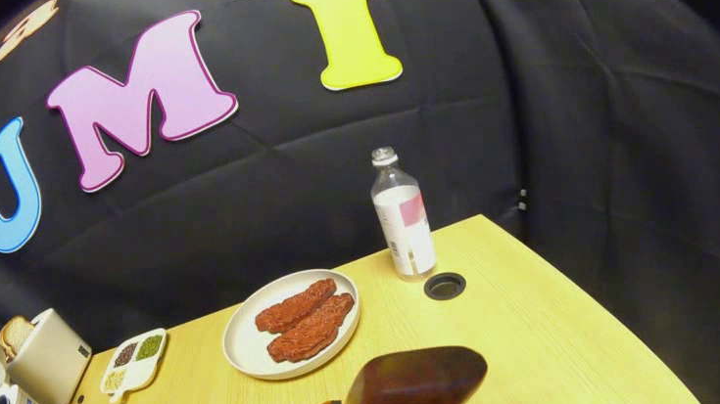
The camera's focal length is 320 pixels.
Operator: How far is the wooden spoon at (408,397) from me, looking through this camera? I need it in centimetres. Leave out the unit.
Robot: 5.6
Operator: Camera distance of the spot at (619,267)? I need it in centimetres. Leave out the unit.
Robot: 52.1
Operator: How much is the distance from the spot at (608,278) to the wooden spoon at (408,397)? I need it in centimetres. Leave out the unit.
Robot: 77.6
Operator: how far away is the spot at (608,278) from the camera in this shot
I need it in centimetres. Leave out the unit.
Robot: 55.3
